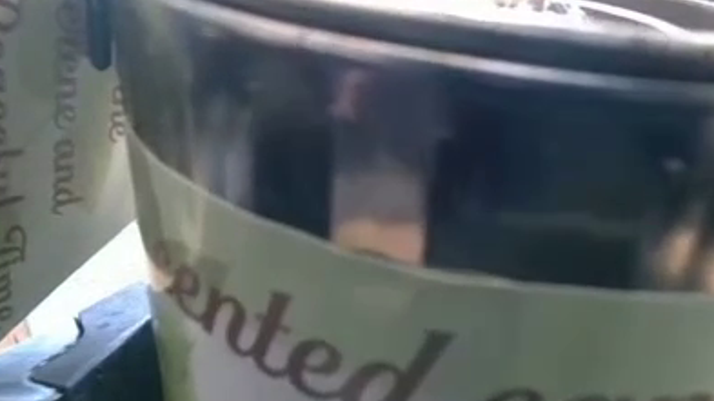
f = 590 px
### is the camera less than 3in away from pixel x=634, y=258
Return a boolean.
True

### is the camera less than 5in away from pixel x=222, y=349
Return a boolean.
True

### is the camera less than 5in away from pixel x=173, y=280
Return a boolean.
True

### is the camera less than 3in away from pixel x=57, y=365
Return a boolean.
True

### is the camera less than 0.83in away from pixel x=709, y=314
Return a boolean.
False

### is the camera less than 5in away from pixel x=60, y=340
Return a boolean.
True

